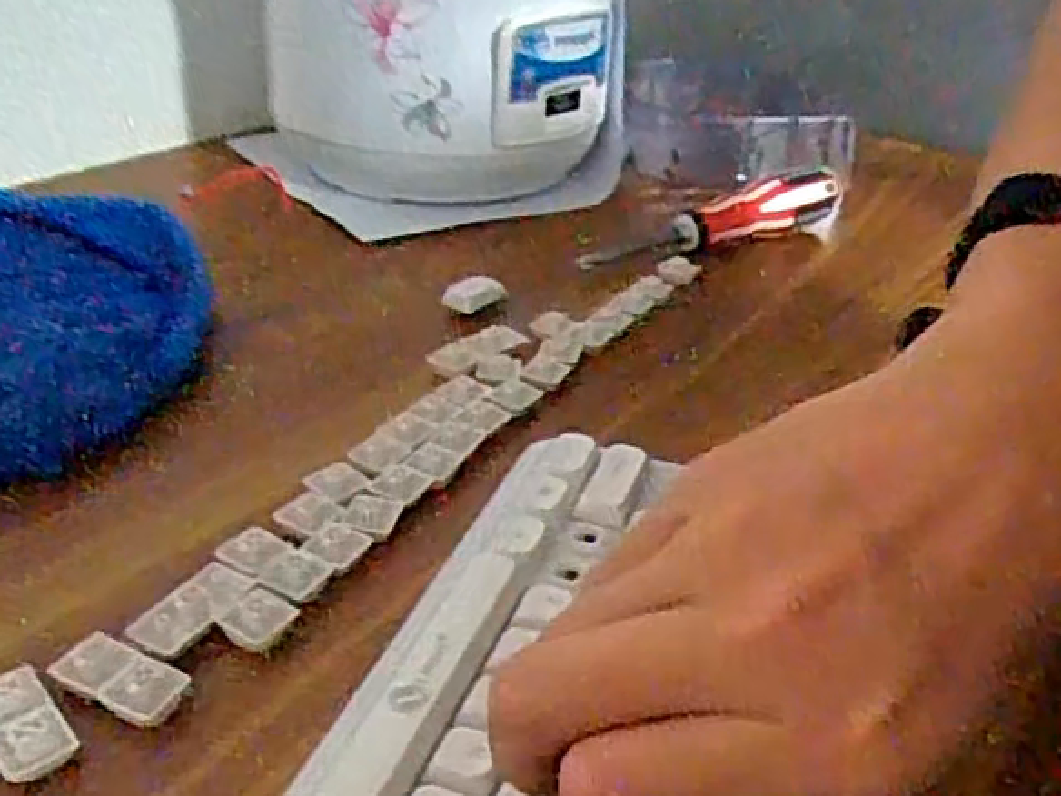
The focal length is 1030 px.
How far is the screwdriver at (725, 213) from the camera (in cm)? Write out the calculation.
Edges: (579, 257), (842, 200)
Physical size parallel to the image plane ≈ 14.8 cm
Size in pixels = √((842 - 579)² + (257 - 200)²) = 269 px
Depth = focal length × physical size / size in pixels = 1030 × 14.8 / 269 = 56.7 cm
